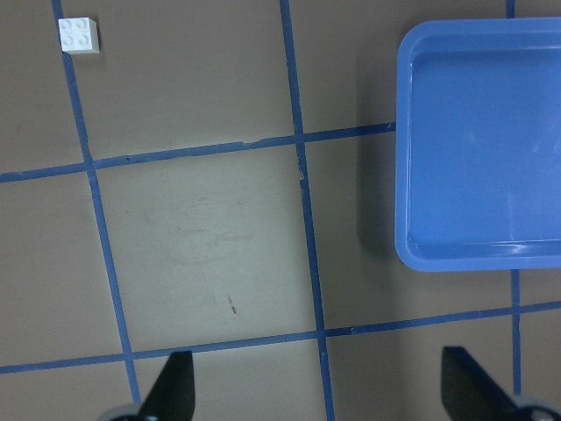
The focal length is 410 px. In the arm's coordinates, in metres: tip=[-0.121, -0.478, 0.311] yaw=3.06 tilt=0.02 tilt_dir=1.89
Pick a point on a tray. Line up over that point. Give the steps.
Tray: at (478, 131)
Where the gripper would land: (292, 224)
Error right in the image ~ 0.210 m
Error up in the image ~ 0.103 m
Image right, in the arm's axes = (cos(yaw), sin(yaw)) = (cos(3.06), sin(3.06)) = (-0.997, 0.082)
Image up, in the arm's axes = (-sin(yaw), cos(yaw)) = (-0.082, -0.997)
Move = error right * image right + error up * image up = 0.210 * (-0.997, 0.082) + 0.103 * (-0.082, -0.997) = (-0.218, -0.085) m
New position = tip + move = (-0.121, -0.478) + (-0.218, -0.085) = (-0.339, -0.563) m
Distance to move = sqrt((-0.218)**2 + (-0.085)**2) = 0.234 m
Lined up to begin with (within 0.02 m)? 0.234 >= 0.02, so no
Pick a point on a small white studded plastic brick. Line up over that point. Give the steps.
Small white studded plastic brick: at (79, 31)
Where the gripper would land: (292, 224)
Error right in the image ~ -0.218 m
Error up in the image ~ 0.215 m
Image right, in the arm's axes = (cos(yaw), sin(yaw)) = (cos(3.06), sin(3.06)) = (-0.997, 0.082)
Image up, in the arm's axes = (-sin(yaw), cos(yaw)) = (-0.082, -0.997)
Move = error right * image right + error up * image up = -0.218 * (-0.997, 0.082) + 0.215 * (-0.082, -0.997) = (0.200, -0.232) m
New position = tip + move = (-0.121, -0.478) + (0.200, -0.232) = (0.079, -0.710) m
Distance to move = sqrt(0.200**2 + (-0.232)**2) = 0.306 m
Lined up to begin with (within 0.02 m)? 0.306 >= 0.02, so no
